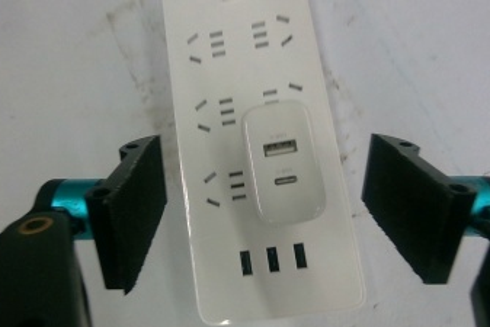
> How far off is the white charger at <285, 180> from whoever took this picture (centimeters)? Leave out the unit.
16.7
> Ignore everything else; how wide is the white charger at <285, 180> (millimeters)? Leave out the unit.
35
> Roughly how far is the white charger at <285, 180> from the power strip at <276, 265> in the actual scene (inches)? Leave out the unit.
1.7
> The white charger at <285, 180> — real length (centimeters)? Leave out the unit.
6.6
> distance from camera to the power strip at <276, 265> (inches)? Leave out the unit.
6.3
